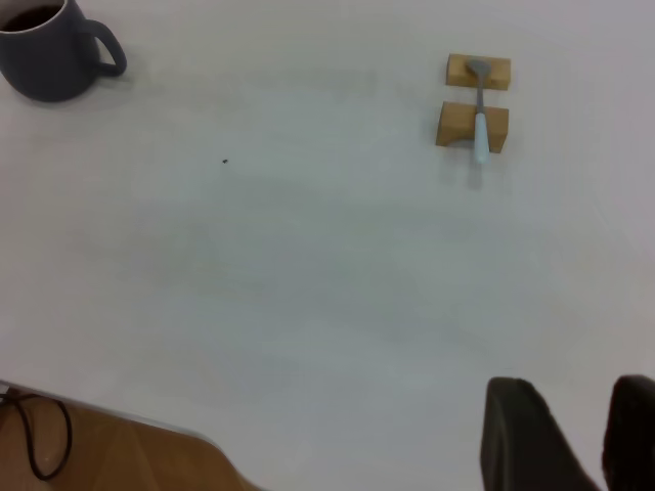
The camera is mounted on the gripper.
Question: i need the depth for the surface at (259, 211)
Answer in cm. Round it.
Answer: 55 cm

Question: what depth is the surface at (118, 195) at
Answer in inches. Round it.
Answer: 22 in

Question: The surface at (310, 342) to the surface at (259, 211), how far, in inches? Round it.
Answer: 5 in

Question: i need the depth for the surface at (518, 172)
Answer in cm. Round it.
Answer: 57 cm

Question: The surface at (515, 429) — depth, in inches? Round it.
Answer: 4 in

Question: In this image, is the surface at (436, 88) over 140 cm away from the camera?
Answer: Nope

